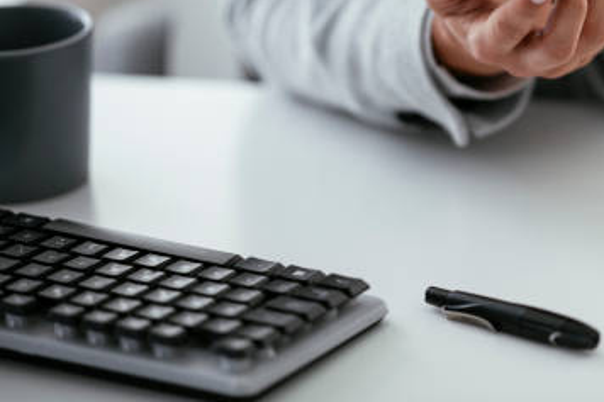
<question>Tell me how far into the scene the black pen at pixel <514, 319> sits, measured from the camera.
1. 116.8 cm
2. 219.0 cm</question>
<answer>1. 116.8 cm</answer>
